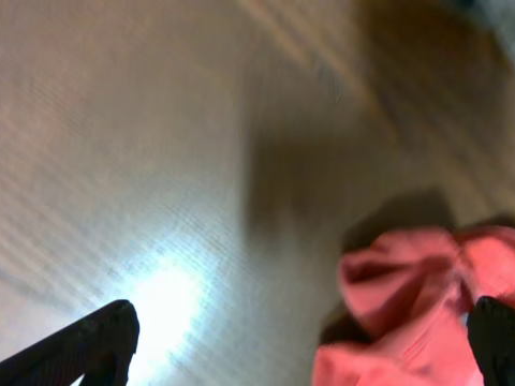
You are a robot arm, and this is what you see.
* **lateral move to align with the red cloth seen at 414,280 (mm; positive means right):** 60
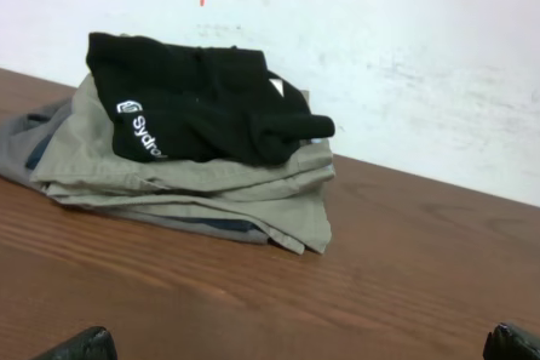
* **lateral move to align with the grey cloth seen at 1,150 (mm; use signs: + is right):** -286
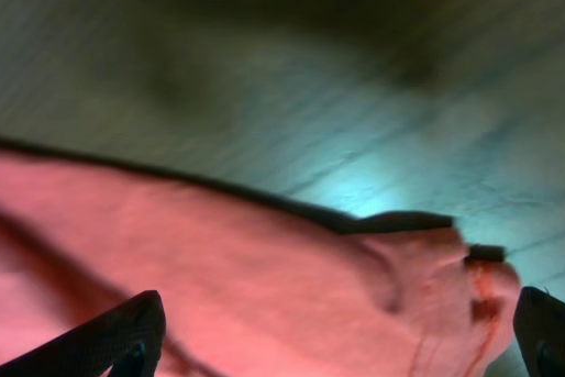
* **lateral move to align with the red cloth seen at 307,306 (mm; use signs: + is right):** -14
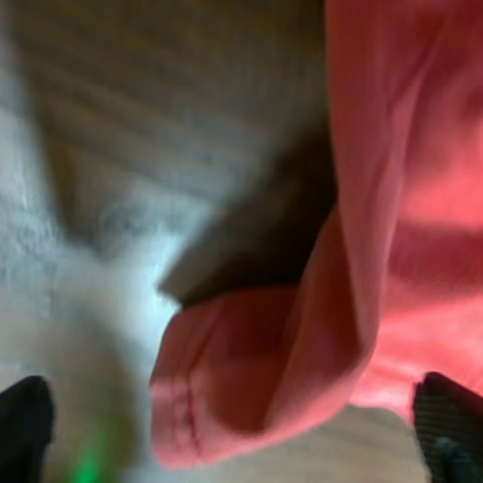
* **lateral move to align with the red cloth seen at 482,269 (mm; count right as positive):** 77
